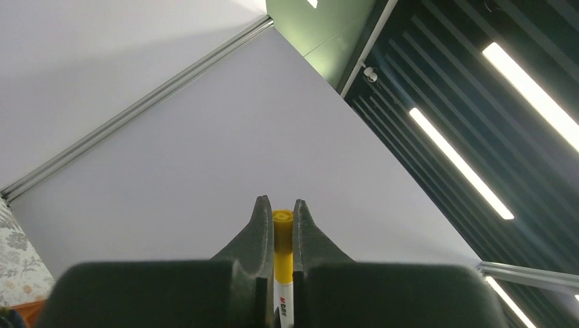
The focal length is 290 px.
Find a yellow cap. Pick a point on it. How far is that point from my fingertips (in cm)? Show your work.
Where the fingertips would meet: at (286, 204), depth ≈ 14.9 cm
Yellow cap: at (282, 214), depth ≈ 11.7 cm
Forward = object depth − fingertip depth = 11.7 − 14.9 = -3.2 cm
Right of the fingertips ≈ -0.1 cm
Down from the fingertips ≈ 0.0 cm
Distance = √(forward² + right² + down²) = √((-3.2)² + (-0.1)² + 0.0²) = 3.2 cm
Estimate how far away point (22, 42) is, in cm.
54.4
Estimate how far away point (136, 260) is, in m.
0.82
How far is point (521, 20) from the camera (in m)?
1.53
